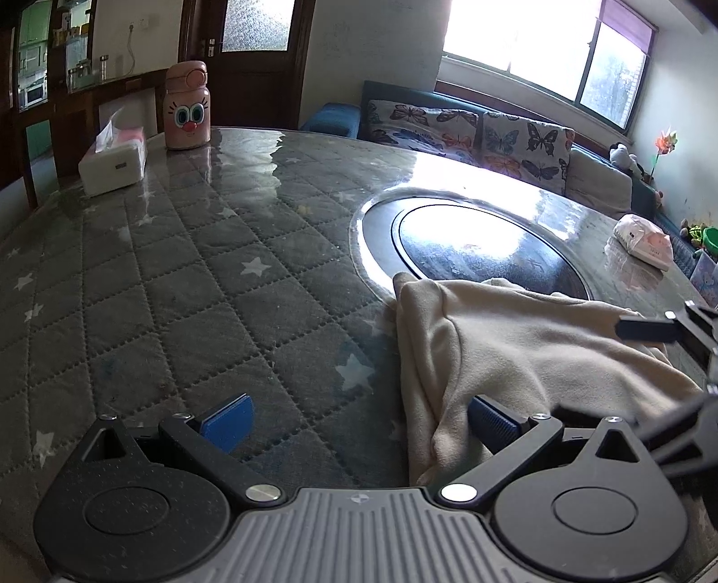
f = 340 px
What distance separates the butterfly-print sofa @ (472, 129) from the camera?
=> 64.9 inches.
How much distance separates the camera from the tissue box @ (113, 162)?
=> 12.3 inches.
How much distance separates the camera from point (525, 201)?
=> 20.0 inches.
